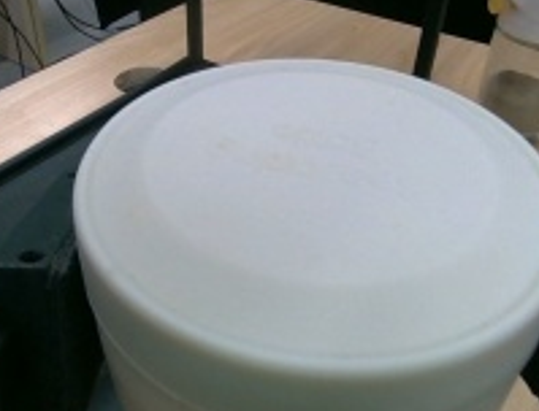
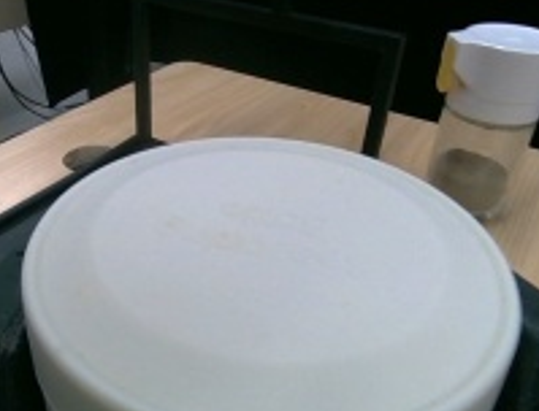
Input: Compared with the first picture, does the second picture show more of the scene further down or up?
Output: up
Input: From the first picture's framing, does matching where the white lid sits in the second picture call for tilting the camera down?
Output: no
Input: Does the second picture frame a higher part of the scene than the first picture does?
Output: yes
